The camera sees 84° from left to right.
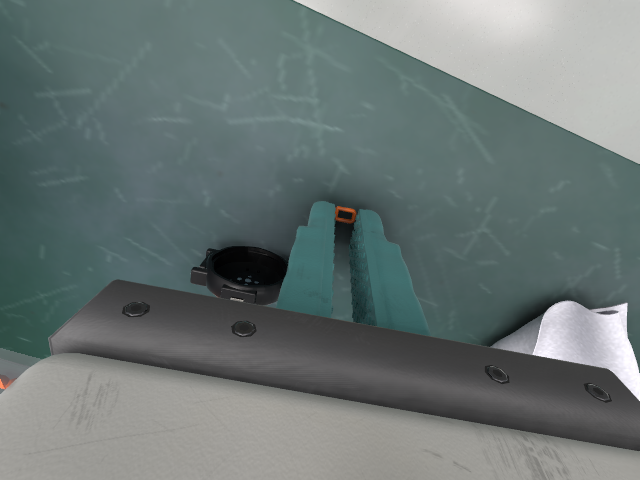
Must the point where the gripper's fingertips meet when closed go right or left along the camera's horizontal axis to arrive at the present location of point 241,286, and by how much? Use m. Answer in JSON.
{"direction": "left", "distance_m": 0.048}

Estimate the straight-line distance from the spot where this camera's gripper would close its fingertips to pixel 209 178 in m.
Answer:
0.074

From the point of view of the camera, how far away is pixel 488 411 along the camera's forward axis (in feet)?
0.200

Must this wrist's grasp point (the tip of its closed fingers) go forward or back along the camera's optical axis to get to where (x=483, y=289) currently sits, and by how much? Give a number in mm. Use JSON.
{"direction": "forward", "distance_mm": 20}

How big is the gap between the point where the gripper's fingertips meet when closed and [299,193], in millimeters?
29

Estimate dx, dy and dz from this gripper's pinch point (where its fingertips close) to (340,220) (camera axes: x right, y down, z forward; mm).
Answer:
(-1, -3, -3)

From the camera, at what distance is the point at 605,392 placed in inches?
2.78

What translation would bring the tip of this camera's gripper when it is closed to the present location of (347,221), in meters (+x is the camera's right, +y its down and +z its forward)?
(0.003, -0.003, -0.003)

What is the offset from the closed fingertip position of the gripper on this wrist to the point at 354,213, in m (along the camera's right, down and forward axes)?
(0.006, -0.007, -0.005)

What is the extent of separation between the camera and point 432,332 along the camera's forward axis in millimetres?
219

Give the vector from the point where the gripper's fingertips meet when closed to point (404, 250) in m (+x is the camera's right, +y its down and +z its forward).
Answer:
(0.036, 0.013, 0.013)

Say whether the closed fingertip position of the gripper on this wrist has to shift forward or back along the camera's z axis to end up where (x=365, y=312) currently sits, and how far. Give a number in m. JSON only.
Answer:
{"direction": "back", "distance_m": 0.073}

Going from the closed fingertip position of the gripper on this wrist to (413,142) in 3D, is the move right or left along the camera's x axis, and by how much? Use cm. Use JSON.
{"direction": "right", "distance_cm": 3.5}

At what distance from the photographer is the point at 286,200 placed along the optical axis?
0.189 meters

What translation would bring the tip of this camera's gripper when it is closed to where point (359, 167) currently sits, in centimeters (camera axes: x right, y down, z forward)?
(0.9, -3.0, -0.5)

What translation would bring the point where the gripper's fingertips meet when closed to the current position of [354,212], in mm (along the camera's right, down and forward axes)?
(6, -7, -5)

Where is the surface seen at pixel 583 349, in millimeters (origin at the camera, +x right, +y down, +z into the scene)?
(152, 63, 204)
